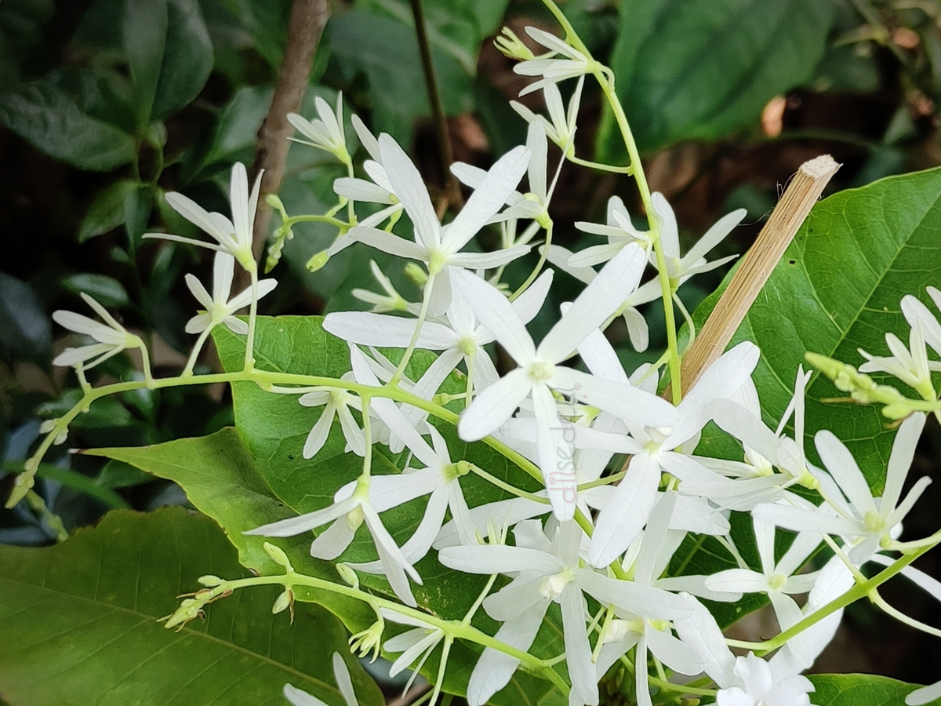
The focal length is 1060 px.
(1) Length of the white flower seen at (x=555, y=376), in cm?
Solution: Roughly 6.1 cm at its longest.
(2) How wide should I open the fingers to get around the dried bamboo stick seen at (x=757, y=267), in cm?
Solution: I'd say 0.8 cm.
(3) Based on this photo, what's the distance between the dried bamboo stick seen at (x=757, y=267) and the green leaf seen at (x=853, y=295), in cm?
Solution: Roughly 7.1 cm.
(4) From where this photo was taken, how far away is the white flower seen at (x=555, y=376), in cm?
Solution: Depth: 23.5 cm.
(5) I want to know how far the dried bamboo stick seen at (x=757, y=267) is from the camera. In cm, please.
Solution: I'd estimate 27.2 cm.
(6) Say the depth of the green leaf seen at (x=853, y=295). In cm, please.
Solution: Roughly 33.0 cm from the viewpoint.
